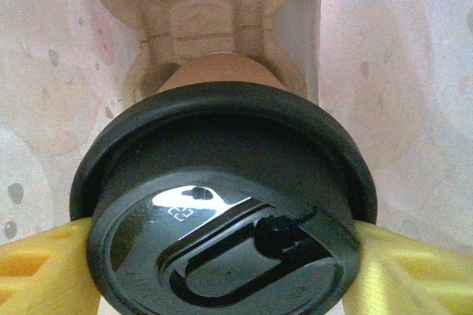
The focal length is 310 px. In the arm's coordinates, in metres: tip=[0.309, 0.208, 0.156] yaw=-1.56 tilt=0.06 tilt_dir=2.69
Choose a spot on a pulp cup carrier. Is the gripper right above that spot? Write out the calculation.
Pulp cup carrier: at (196, 6)
Spot straight below the gripper: (222, 236)
Offset right in the image ≈ -0.015 m
Offset up in the image ≈ 0.051 m
Image right, in the arm's axes = (cos(yaw), sin(yaw)) = (cos(-1.56), sin(-1.56)) = (0.011, -1.000)
Image up, in the arm's axes = (-sin(yaw), cos(yaw)) = (1.000, 0.011)
Move = offset right × image right + offset up × image up = -0.015 × (0.011, -1.000) + 0.051 × (1.000, 0.011) = (0.051, 0.016) m
Target = tip + move = (0.309, 0.208) + (0.051, 0.016) = (0.360, 0.224) m
Length of the move = √(0.051² + 0.016²) = 0.053 m
Lined up (within 0.02 m)? 0.053 ≥ 0.02, so no
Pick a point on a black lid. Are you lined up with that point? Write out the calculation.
Black lid: at (227, 204)
Spot straight below the gripper: (222, 236)
Offset right in the image ≈ 0.001 m
Offset up in the image ≈ 0.028 m
Image right, in the arm's axes = (cos(yaw), sin(yaw)) = (cos(-1.56), sin(-1.56)) = (0.011, -1.000)
Image up, in the arm's axes = (-sin(yaw), cos(yaw)) = (1.000, 0.011)
Move = offset right × image right + offset up × image up = 0.001 × (0.011, -1.000) + 0.028 × (1.000, 0.011) = (0.028, -0.001) m
Target = tip + move = (0.309, 0.208) + (0.028, -0.001) = (0.337, 0.207) m
Length of the move = √(0.028² + (-0.001)²) = 0.028 m
Lined up (within 0.02 m)? 0.028 ≥ 0.02, so no
